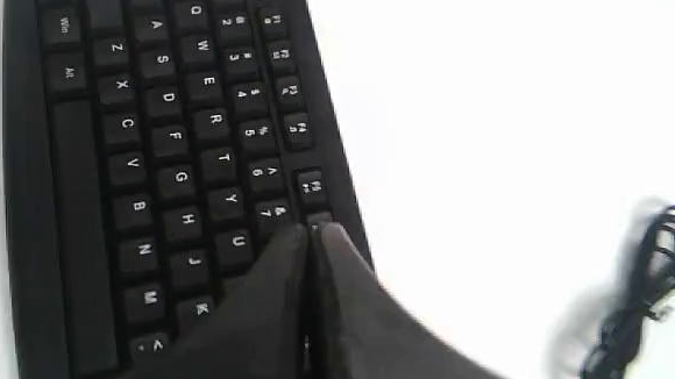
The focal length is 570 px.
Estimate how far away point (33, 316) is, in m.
0.222
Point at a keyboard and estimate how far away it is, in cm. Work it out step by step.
Pixel: (153, 136)
Edges: (6, 201), (346, 162)
Span in pixels = sqrt((346 - 6)^2 + (201 - 162)^2) = 342 px
Actual span ≈ 14.3 cm
Distance = focal length * actual span / span in pixels = 570 * 14.3 / 342 = 23.8 cm
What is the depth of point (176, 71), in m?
0.260
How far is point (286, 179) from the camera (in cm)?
25.0
